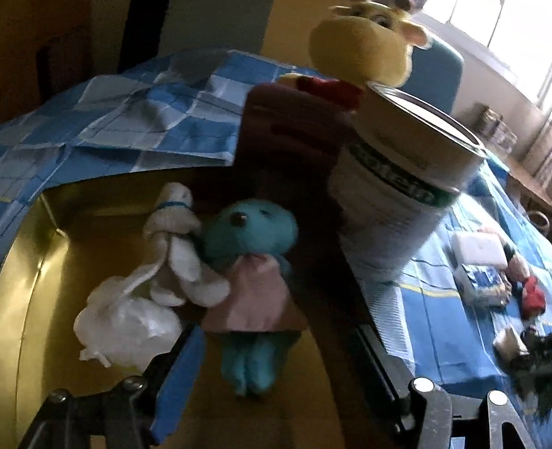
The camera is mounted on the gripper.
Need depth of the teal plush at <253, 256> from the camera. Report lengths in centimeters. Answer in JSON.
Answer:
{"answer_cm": 19.5}
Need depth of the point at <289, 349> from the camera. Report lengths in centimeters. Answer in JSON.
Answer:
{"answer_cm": 18.0}
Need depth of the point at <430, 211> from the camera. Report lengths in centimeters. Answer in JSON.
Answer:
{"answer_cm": 20.2}
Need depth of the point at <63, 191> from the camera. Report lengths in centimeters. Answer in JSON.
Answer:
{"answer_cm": 22.0}
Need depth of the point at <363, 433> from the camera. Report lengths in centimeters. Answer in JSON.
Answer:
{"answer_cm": 14.5}
